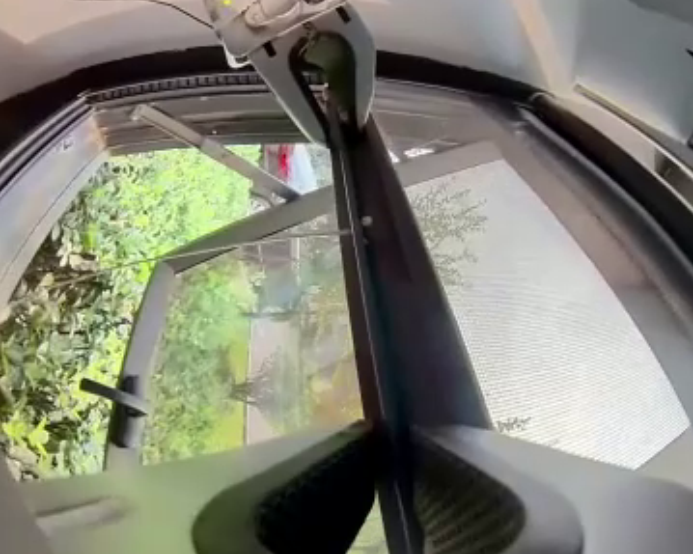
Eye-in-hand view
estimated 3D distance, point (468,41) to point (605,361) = 49.7 cm
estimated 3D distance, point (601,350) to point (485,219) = 24.6 cm
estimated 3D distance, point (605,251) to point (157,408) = 70.3 cm
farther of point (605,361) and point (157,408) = point (157,408)
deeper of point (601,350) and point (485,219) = point (485,219)
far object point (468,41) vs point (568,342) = point (468,41)
